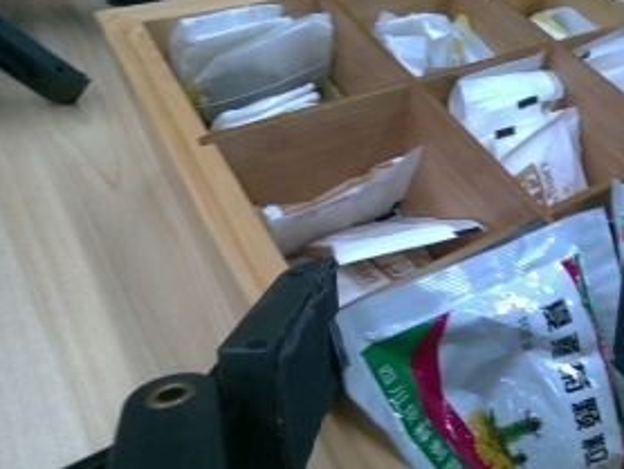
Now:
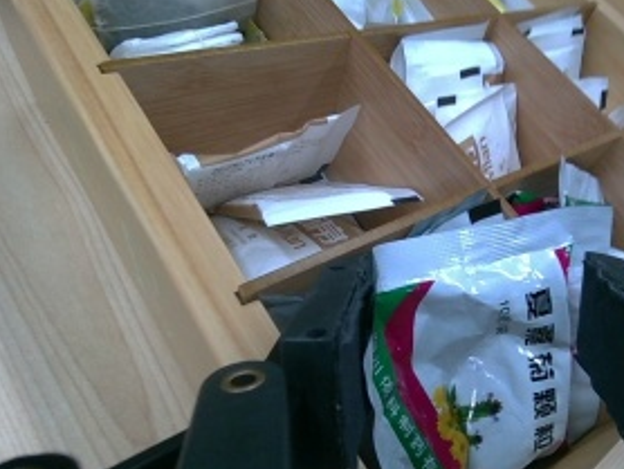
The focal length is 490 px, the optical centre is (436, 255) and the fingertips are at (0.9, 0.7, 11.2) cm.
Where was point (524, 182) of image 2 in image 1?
[583, 206]
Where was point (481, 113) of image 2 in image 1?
[541, 140]
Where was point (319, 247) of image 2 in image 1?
[390, 280]
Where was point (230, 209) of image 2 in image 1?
[312, 250]
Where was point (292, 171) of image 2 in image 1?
[367, 211]
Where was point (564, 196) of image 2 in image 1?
[621, 216]
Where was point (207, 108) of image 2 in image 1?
[288, 163]
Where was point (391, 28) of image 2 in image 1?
[448, 70]
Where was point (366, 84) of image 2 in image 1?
[427, 126]
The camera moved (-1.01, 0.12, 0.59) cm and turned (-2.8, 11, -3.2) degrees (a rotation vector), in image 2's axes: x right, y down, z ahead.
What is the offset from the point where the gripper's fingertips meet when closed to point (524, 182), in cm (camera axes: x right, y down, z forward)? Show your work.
Same point in image 1: (583, 206)
Lens distortion: small
Without the rotation = (583, 206) rotated by (2.8, -11, 3.2) degrees = (489, 189)
Shift in x = 489 - 524 = -35 px
Pixels from centre = 489 - 436 = 53 px
Depth = (focal length · move right - pixels from centre · move ahead) / shift = (490 · (-1.01) - 53 · 0.59) / (-35) = (-494.9 - 31.27) / (-35) = -526.17 / (-35) = 15.0 cm
Right of the camera = (x - centre x) · depth / focal length = (524 - 436) · 15.0 / 490 = 2.7 cm
Down from the camera = (y - centre y) · depth / focal length = (182 - 255) · 15.0 / 490 = -2.2 cm
From the fingertips = (right, down, depth) - fingertips = (2.7, -2.2, 15.0) - (0.9, 0.7, 11.2) = (1.8, -2.9, 3.8) cm
Would closing now pinch that exact spot? no
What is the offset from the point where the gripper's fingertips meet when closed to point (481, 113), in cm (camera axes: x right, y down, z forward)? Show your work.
Same point in image 1: (541, 140)
Lens distortion: small
Without the rotation = (541, 140) rotated by (2.8, -11, 3.2) degrees = (453, 121)
Shift in x = 453 - 481 = -28 px
Pixels from centre = 453 - 436 = 17 px
Depth = (focal length · move right - pixels from centre · move ahead) / shift = (490 · (-1.01) - 17 · 0.59) / (-28) = (-494.9 - 10.03) / (-28) = -504.93 / (-28) = 18.0 cm
Right of the camera = (x - centre x) · depth / focal length = (481 - 436) · 18.0 / 490 = 1.7 cm
Down from the camera = (y - centre y) · depth / focal length = (113 - 255) · 18.0 / 490 = -5.2 cm
From the fingertips = (right, down, depth) - fingertips = (1.7, -5.2, 18.0) - (0.9, 0.7, 11.2) = (0.8, -5.9, 6.8) cm
Would closing now pinch that exact spot? no
